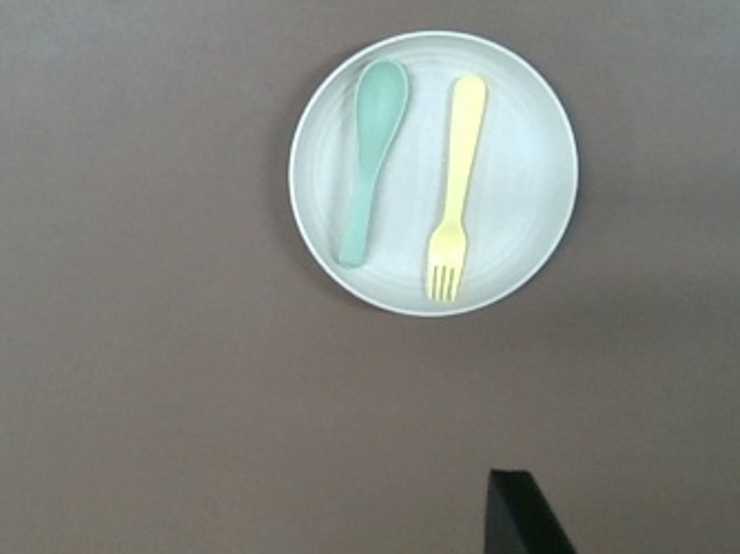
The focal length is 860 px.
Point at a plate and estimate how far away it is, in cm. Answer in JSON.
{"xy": [526, 162], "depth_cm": 61.2}
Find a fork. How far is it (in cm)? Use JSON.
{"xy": [470, 94], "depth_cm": 60.3}
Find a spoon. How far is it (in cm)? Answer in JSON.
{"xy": [382, 94], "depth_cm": 60.1}
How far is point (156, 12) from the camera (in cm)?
61.1
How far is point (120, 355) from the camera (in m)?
0.644
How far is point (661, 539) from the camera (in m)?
0.650
